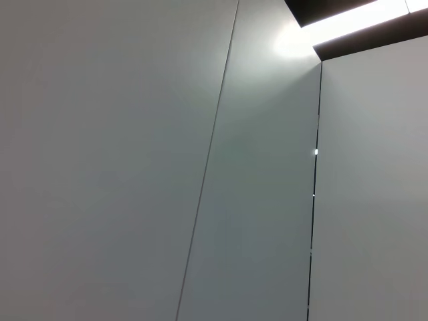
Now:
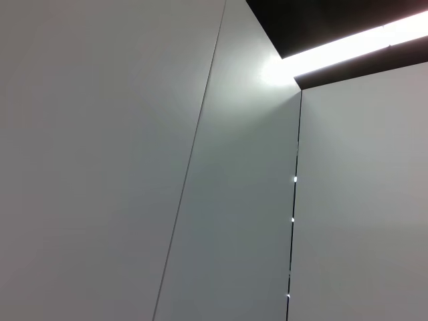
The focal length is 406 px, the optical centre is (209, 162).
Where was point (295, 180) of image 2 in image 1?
[316, 153]
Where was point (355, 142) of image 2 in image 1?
[378, 114]
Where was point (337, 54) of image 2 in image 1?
[356, 22]
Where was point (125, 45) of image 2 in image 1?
[145, 19]
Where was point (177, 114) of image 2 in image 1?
[198, 89]
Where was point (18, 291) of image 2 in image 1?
[51, 266]
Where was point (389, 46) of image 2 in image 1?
[409, 13]
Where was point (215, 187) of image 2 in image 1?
[236, 162]
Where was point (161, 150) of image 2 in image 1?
[183, 126]
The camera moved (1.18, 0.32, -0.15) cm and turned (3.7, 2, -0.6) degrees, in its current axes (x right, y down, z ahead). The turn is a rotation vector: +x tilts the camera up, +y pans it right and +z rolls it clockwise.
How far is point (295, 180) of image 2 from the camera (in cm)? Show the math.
Same point in image 1: (316, 153)
Lens distortion: small
With the camera's turn undone = (316, 153) rotated by (-3.7, -2, 0.6) degrees = (301, 180)
Parallax in x = 301 - 295 = 6 px, too small to triangulate
Estimated depth ~ 102.3 cm
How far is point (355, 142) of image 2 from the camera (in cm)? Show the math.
Same point in image 1: (378, 114)
Lens distortion: small
With the camera's turn undone = (378, 114) rotated by (-3.7, -2, 0.6) degrees = (361, 143)
Parallax in x = 361 - 355 = 6 px, too small to triangulate
Estimated depth ~ 96.4 cm
